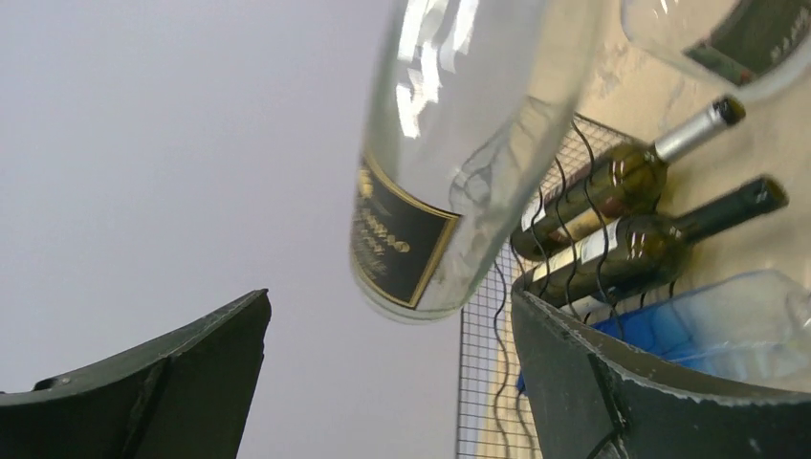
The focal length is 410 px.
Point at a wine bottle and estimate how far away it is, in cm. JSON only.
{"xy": [648, 239], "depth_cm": 36.9}
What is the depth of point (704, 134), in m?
0.366
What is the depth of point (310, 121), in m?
0.629
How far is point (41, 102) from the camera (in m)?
0.527
